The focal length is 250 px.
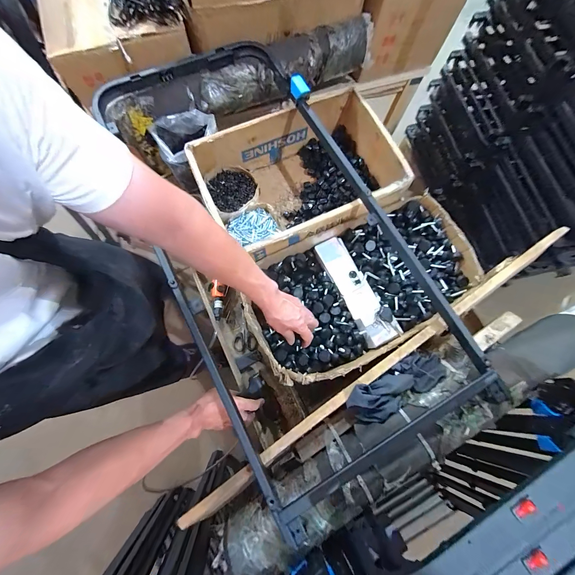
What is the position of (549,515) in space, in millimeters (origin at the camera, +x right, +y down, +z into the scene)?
(314, 275, 305)

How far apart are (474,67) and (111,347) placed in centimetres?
175.8

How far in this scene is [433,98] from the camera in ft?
4.367

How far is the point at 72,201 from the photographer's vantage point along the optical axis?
0.880 ft

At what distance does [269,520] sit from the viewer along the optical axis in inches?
17.97

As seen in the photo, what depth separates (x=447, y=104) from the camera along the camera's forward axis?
131.1 centimetres

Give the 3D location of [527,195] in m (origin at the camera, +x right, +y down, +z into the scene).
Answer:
(0.932, -0.357, 0.987)

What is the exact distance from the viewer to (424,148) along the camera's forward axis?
1.504 m

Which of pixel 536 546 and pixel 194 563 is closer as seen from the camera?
pixel 536 546

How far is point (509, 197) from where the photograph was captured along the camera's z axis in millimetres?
1043

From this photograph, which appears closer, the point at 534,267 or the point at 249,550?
the point at 249,550

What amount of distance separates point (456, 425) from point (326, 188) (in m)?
0.688

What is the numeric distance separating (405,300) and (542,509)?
0.426 m

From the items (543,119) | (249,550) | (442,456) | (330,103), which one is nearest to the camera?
(249,550)

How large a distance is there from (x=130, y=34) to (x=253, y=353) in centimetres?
88.7

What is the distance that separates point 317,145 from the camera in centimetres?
82.0

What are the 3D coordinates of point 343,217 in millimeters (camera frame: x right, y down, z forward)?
(145, -181, 658)

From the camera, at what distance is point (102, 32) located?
0.647 meters

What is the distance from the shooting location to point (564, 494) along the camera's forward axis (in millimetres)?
316

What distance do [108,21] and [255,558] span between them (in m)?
1.213

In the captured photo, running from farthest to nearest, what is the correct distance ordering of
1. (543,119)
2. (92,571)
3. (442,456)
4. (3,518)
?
(92,571), (543,119), (442,456), (3,518)

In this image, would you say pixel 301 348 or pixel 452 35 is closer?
pixel 301 348

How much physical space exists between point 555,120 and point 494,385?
977mm
